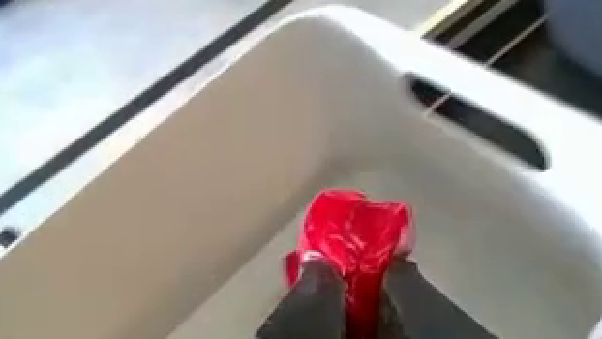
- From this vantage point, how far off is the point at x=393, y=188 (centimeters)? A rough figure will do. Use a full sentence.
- Looking through the camera, the point at x=393, y=188 is about 25 centimeters away.
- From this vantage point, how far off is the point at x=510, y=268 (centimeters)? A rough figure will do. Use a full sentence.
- Looking through the camera, the point at x=510, y=268 is about 21 centimeters away.
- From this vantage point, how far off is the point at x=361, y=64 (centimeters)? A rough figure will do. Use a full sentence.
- Looking through the camera, the point at x=361, y=64 is about 21 centimeters away.
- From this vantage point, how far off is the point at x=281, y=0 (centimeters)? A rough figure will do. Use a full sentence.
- Looking through the camera, the point at x=281, y=0 is about 185 centimeters away.
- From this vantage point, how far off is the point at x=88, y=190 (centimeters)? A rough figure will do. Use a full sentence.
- Looking through the camera, the point at x=88, y=190 is about 19 centimeters away.
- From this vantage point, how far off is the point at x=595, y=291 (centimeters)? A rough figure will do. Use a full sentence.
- Looking through the camera, the point at x=595, y=291 is about 19 centimeters away.
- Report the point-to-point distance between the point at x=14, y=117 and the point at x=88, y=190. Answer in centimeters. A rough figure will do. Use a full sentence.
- The 3D distance between the point at x=14, y=117 and the point at x=88, y=190 comes to 190 centimeters.
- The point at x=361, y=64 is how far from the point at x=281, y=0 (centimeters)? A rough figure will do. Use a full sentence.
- A string stretched from the point at x=281, y=0 to the point at x=361, y=64 would measure 170 centimeters.
